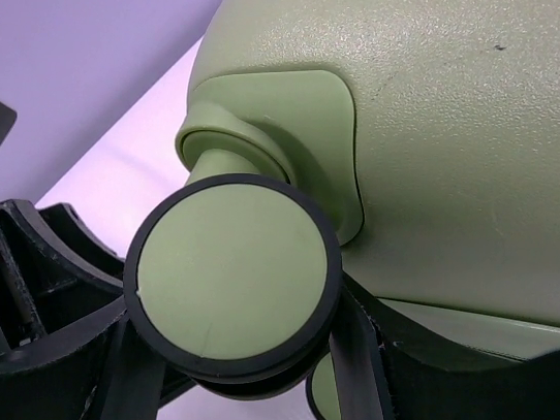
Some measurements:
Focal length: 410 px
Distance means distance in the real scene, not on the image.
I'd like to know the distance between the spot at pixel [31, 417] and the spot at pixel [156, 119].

about 20.4in

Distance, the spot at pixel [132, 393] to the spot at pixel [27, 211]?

about 3.9in

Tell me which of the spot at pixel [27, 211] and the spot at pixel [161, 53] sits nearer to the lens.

the spot at pixel [27, 211]

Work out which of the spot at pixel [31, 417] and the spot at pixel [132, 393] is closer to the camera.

the spot at pixel [31, 417]

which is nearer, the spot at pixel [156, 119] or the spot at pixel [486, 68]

the spot at pixel [486, 68]

